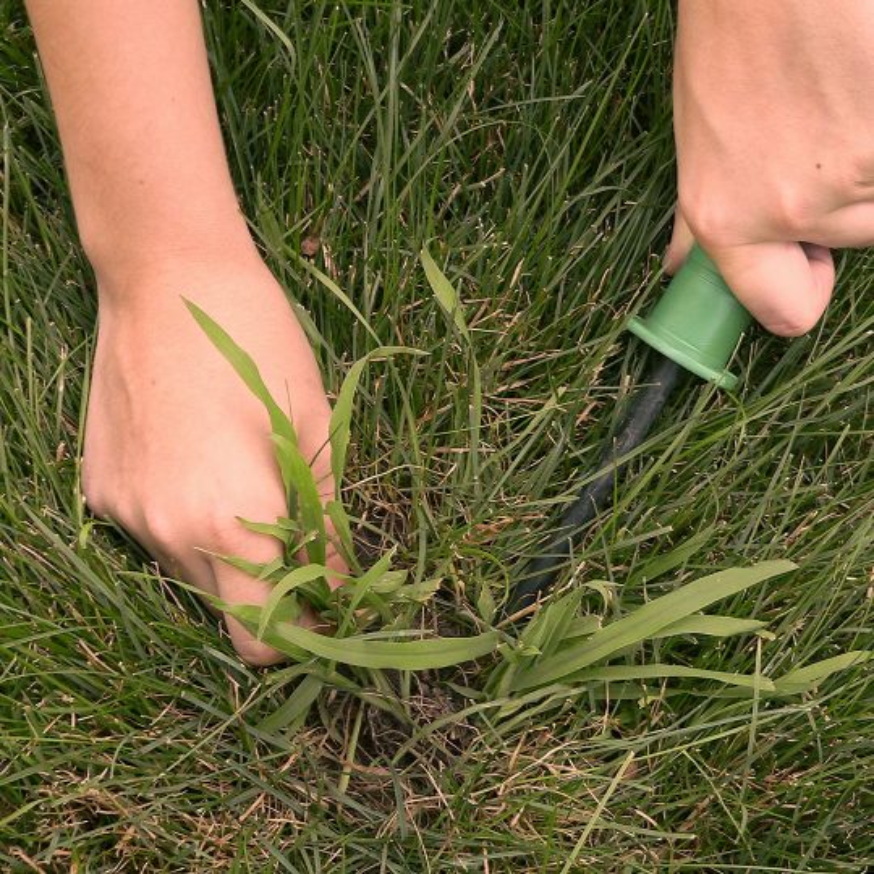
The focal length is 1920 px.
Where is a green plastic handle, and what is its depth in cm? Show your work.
Pixel: (696, 321)
Edges: (693, 246), (709, 381)
Size in pixels = √((709 − 693)² + (381 − 246)²) = 136 px
Actual size ≈ 4.9 cm
Depth = focal length × actual size ÷ size in pixels = 1920 × 4.9 ÷ 136 = 69.2 cm
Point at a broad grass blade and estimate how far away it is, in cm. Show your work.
Pixel: (648, 622)
Edges: (512, 687), (790, 564)
Size in pixels = √((790 − 512)² + (687 − 564)²) = 304 px
Actual size ≈ 10.3 cm
Depth = focal length × actual size ÷ size in pixels = 1920 × 10.3 ÷ 304 = 65.1 cm
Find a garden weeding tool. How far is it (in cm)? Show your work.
Pixel: (678, 350)
Edges: (513, 612), (721, 279)
Size in pixels = √((721 − 513)² + (612 − 279)²) = 393 px
Actual size ≈ 14.3 cm
Depth = focal length × actual size ÷ size in pixels = 1920 × 14.3 ÷ 393 = 69.9 cm
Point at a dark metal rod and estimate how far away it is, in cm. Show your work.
Pixel: (598, 486)
Edges: (513, 612), (672, 363)
Size in pixels = √((672 − 513)² + (612 − 363)²) = 295 px
Actual size ≈ 10.9 cm
Depth = focal length × actual size ÷ size in pixels = 1920 × 10.9 ÷ 295 = 70.9 cm
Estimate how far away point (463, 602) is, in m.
0.69
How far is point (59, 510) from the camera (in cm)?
69.1
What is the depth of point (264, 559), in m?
0.66
